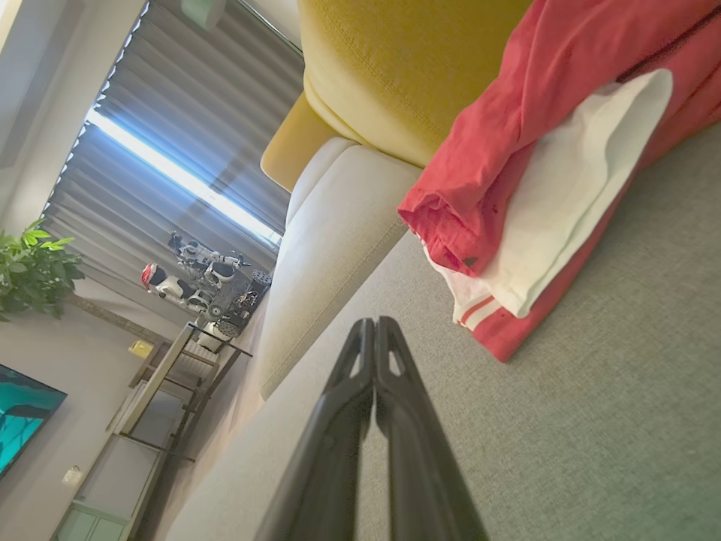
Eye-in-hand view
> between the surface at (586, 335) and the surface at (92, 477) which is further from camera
The surface at (92, 477).
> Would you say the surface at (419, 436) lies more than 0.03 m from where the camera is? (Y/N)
Y.
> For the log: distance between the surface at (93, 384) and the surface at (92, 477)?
0.94 m.
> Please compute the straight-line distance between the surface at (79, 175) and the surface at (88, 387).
2.01 m.
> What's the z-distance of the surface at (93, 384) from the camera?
2.73 m.
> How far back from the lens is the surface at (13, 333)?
2.66 m.
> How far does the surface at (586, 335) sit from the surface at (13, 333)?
3.66 m.
